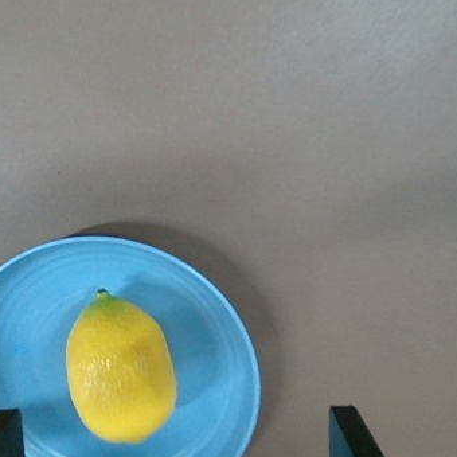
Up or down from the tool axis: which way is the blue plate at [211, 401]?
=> down
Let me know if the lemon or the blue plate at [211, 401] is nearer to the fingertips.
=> the lemon
